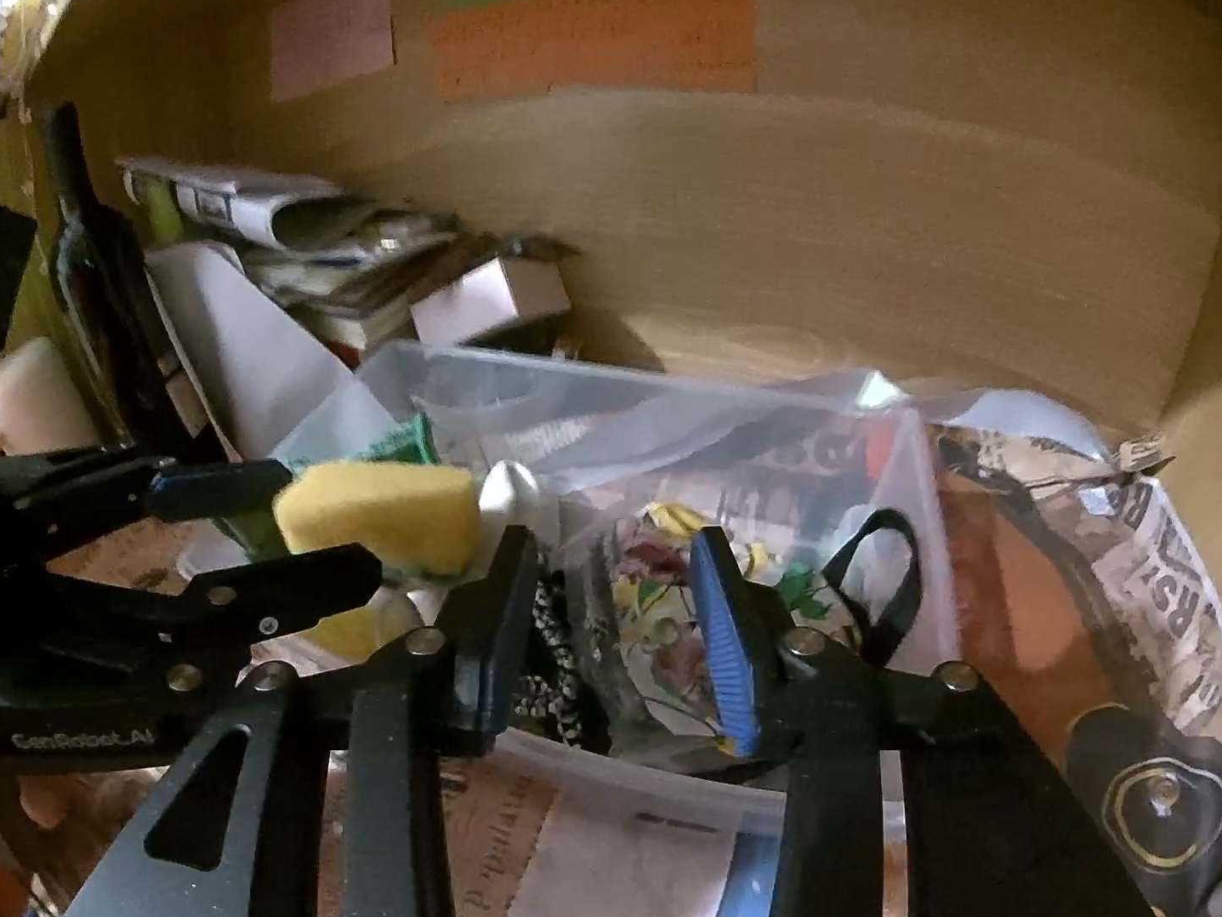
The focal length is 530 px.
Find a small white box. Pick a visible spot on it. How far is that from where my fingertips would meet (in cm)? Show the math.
Where the fingertips would meet: at (615, 561), depth ≈ 12.9 cm
Small white box: at (498, 295), depth ≈ 27.5 cm
Forward = object depth − fingertip depth = 27.5 − 12.9 = 14.6 cm
Right of the fingertips ≈ -6.2 cm
Down from the fingertips ≈ -10.2 cm
Total distance = √(forward² + right² + down²) = √(14.6² + (-6.2)² + (-10.2)²) = 18.9 cm
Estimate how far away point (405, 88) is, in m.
0.289
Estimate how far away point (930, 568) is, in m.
0.135
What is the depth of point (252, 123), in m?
0.341
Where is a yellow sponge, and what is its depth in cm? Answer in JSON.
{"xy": [413, 514], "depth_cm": 15.2}
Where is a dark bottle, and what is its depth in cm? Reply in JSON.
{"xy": [167, 395], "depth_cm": 24.3}
